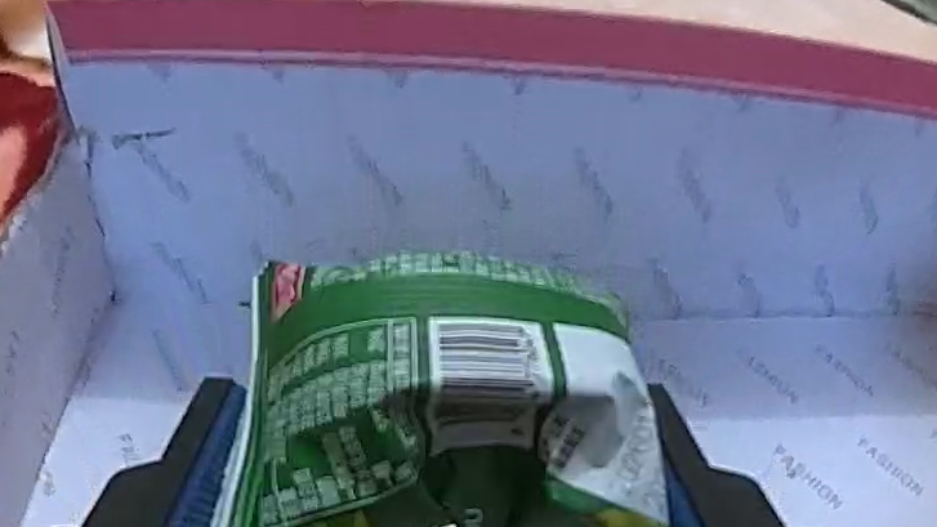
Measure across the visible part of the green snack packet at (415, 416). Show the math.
Real span ≈ 5.5 cm
Opposite edges: (243, 415), (654, 419)
Span in pixels = √((654 - 243)² + (419 - 415)²) = 411 px
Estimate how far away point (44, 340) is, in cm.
16.7
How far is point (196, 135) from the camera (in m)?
0.18
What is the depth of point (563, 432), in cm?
9.5
